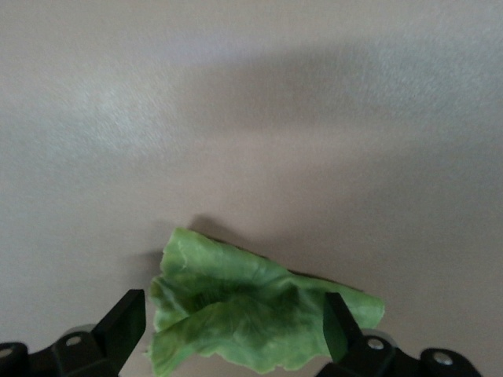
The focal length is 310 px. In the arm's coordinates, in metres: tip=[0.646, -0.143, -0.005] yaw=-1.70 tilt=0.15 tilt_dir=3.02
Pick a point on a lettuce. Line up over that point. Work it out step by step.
Lettuce: pixel (251, 314)
Going straight down, the gripper lands at: (234, 306)
Offset right in the picture ≈ 0.010 m
Offset up in the picture ≈ 0.007 m (measured parallel to the ground, though from here the point appears below the landing spot)
Picture right, in the arm's axes = (cos(yaw), sin(yaw)) = (cos(-1.70), sin(-1.70)) = (-0.129, -0.992)
Picture up, in the arm's axes = (-sin(yaw), cos(yaw)) = (0.992, -0.129)
Move = offset right * picture right + offset up * picture up = 0.010 * (-0.129, -0.992) + 0.007 * (0.992, -0.129) = (0.006, -0.011) m
Target = tip + move = (0.646, -0.143) + (0.006, -0.011) = (0.652, -0.154) m
Length of the move = sqrt(0.006^2 + (-0.011)^2) = 0.013 m
Lined up to begin with (within 0.02 m)? 0.013 < 0.02, so yes
